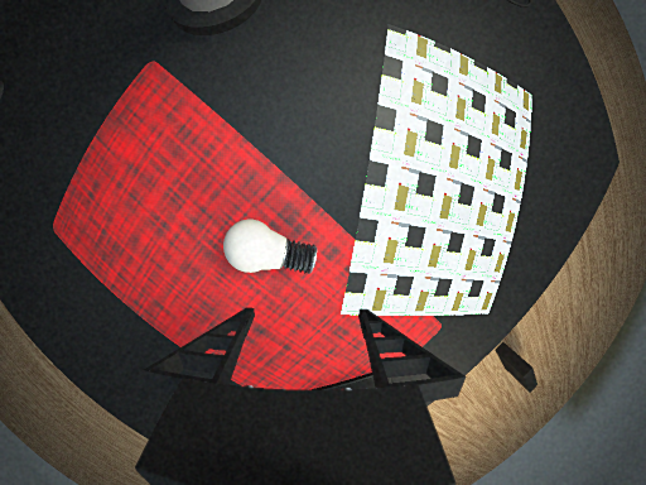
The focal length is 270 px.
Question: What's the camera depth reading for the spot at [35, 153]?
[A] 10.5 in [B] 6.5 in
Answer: B

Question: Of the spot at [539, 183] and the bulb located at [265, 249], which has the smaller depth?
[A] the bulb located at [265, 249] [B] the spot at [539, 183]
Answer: A

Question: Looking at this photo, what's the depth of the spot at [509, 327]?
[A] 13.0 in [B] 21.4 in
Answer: A

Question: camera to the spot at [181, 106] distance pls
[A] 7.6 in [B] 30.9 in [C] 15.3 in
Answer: A

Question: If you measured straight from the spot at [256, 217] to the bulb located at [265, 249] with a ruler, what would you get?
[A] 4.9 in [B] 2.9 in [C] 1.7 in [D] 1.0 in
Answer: C

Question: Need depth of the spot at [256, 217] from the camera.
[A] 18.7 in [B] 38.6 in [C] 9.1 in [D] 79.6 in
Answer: C

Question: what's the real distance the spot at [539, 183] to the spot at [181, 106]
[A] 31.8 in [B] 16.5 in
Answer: B

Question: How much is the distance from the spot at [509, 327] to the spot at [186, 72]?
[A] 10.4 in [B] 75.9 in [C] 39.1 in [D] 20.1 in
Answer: D

